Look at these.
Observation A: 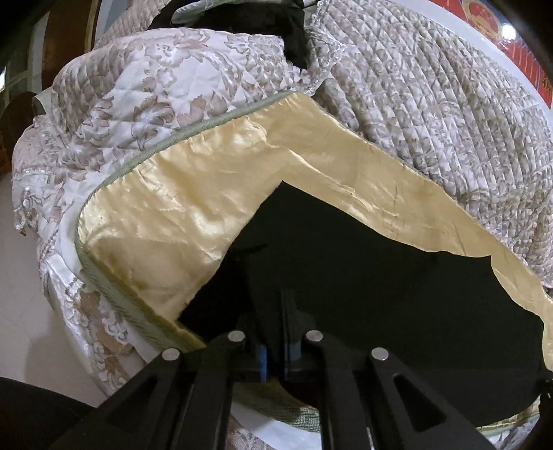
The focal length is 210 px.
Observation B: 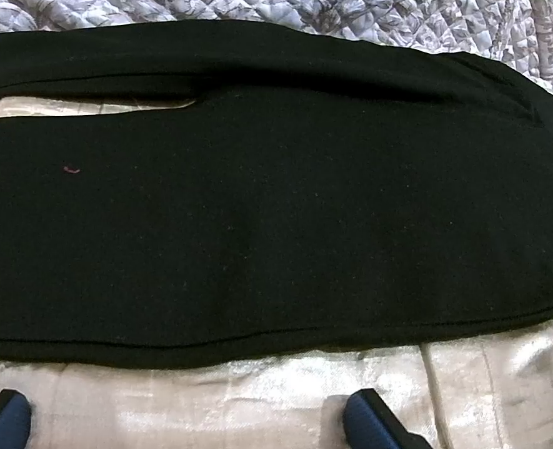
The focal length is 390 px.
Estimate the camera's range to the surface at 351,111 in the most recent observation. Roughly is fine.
22 centimetres
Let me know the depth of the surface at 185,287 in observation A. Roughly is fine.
11 centimetres
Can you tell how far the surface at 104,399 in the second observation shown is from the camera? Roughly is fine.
9 centimetres
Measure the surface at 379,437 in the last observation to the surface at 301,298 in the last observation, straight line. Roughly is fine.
5 centimetres
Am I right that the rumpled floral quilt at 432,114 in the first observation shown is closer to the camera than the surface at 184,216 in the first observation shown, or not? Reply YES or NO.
NO
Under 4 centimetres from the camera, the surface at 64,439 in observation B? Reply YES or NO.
NO
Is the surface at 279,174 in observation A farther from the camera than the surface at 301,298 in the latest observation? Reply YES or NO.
YES
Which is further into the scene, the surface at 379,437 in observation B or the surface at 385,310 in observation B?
the surface at 385,310 in observation B
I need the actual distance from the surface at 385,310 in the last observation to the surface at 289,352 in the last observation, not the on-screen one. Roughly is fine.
4 centimetres
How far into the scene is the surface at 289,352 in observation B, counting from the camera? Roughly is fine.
11 centimetres
